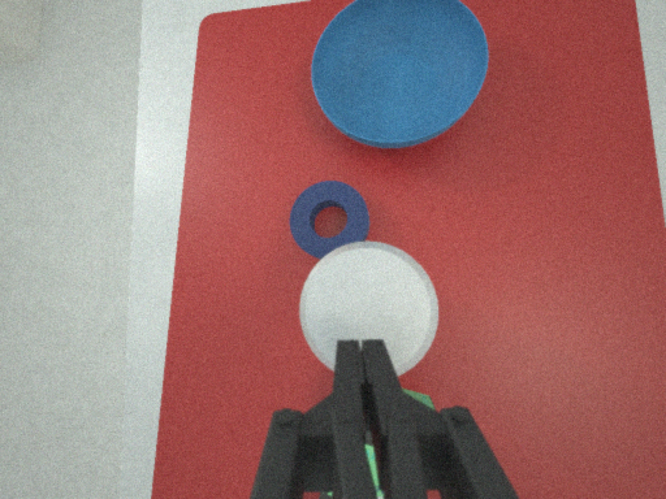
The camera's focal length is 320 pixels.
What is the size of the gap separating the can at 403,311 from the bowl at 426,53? 3.5 inches
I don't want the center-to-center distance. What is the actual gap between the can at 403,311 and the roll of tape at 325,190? 0.5 inches
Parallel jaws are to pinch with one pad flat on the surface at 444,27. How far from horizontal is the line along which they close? 38°
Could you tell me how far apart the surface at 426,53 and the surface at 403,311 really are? 10.0 inches
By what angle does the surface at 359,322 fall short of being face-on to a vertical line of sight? 0°
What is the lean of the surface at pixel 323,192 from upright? 89°
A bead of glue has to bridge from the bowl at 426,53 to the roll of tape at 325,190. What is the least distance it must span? 1.4 inches
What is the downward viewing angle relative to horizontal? 77°
